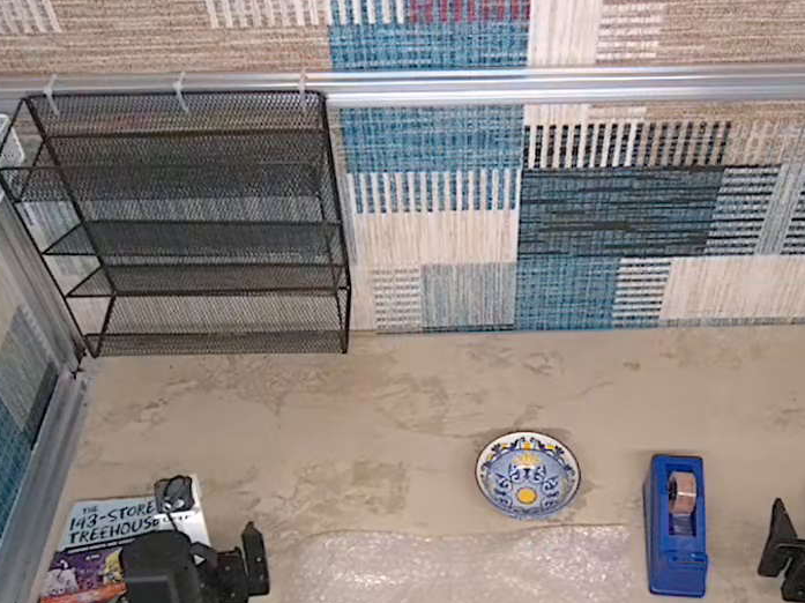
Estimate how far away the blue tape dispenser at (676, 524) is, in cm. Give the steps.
Edges: (673, 453), (678, 596)
True size ≈ 16.0 cm
Size in pixels = √((678 - 673)² + (596 - 453)²) = 143 px
Focal length ≈ 880 px
Distance = focal length × true size / size in pixels = 880 × 16.0 / 143 = 98.5 cm
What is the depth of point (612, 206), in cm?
111.8
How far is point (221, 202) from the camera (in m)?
1.102
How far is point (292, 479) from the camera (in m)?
1.087
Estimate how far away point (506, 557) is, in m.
1.002
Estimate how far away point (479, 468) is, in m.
1.031
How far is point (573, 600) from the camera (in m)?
0.978
